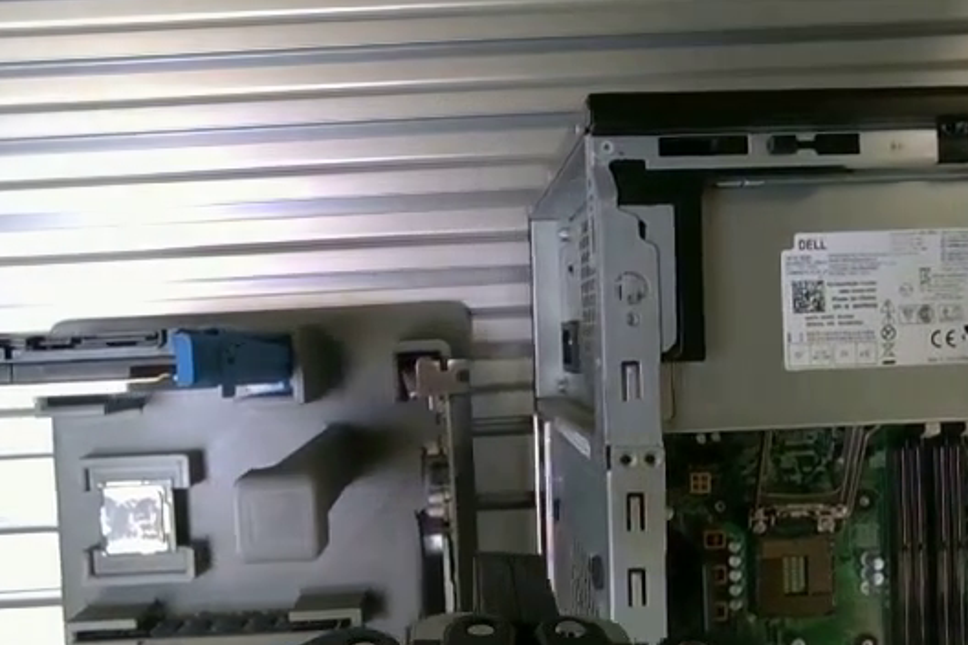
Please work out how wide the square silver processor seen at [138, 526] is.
approx. 36mm
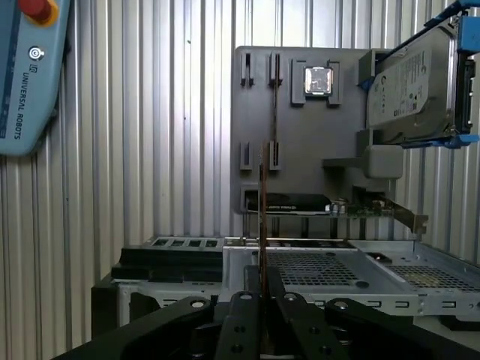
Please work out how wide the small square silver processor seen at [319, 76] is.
approx. 34mm
